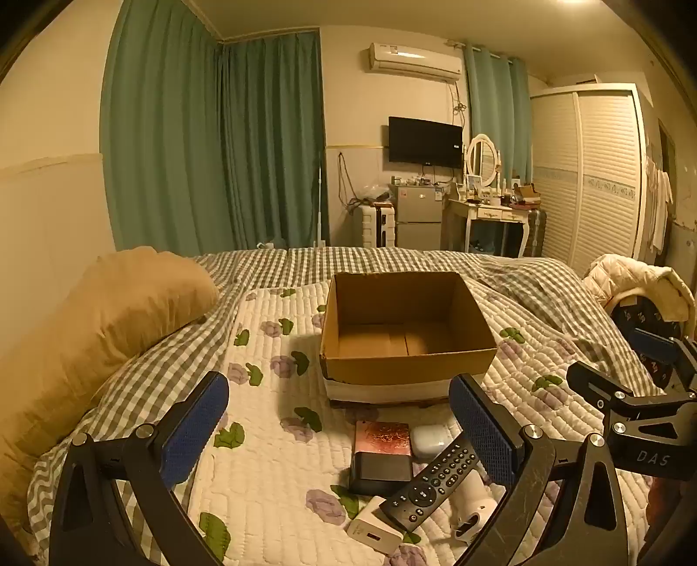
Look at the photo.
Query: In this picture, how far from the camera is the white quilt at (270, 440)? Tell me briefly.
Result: Roughly 262 millimeters from the viewpoint.
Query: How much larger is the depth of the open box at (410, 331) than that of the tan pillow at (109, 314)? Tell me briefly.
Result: 233 millimeters, approximately.
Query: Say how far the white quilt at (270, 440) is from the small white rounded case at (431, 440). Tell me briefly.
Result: That's roughly 196 millimeters.
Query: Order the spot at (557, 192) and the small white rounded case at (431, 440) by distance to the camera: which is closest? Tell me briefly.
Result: The small white rounded case at (431, 440) is in front.
